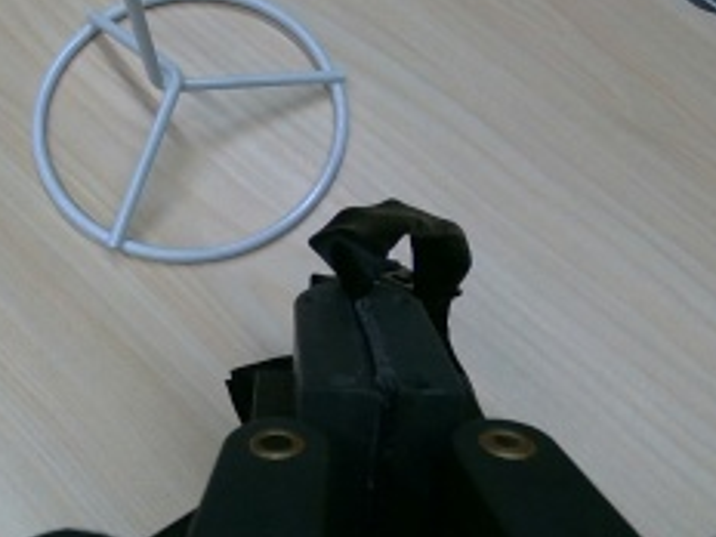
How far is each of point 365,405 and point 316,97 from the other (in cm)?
24.0

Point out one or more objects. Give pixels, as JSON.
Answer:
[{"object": "small black looped strap", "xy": [390, 239]}]

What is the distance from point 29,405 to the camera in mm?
243

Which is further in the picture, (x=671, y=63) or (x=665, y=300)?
(x=671, y=63)

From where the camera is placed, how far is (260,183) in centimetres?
28.5

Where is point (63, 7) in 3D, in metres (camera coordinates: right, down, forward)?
(-0.139, -0.123, 0.308)

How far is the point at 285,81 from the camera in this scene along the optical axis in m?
0.289

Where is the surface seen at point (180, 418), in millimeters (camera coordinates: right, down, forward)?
(-68, 57, 248)

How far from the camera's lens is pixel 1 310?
254 millimetres

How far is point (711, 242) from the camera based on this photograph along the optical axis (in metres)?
0.297

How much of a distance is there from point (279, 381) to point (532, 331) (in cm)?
19.2

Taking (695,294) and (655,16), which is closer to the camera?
(695,294)

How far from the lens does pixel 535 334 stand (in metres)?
0.275

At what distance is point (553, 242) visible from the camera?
0.290 metres

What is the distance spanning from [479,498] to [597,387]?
8.70 inches

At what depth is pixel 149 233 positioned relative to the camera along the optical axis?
0.272m

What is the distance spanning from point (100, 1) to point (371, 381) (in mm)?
293

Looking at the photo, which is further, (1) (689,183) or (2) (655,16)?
(2) (655,16)
